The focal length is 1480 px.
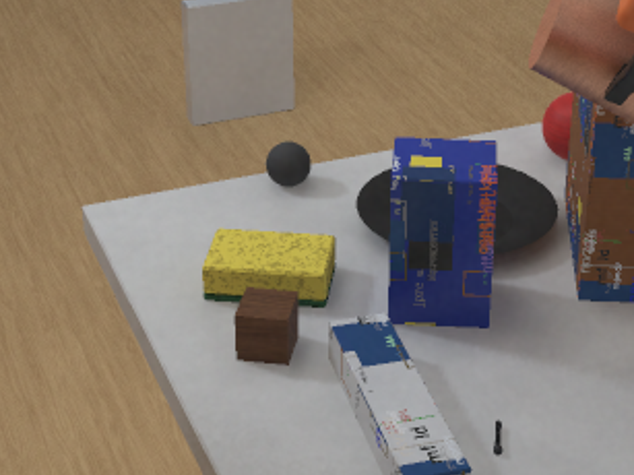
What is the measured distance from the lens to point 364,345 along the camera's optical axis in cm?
103.7

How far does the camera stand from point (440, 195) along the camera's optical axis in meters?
1.059

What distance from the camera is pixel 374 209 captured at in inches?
49.07

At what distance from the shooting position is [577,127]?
119.6cm

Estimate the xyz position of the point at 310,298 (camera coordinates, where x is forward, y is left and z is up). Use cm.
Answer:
(113.6, 0.5, -4.7)

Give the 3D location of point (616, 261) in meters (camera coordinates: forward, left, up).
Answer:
(1.125, -0.229, -0.018)

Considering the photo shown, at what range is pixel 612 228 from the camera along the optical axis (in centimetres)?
111.0

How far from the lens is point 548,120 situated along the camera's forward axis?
4.352 ft

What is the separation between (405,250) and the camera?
1086 millimetres

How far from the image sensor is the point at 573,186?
1.214m

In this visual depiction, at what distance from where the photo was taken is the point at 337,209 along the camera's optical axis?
4.177 feet
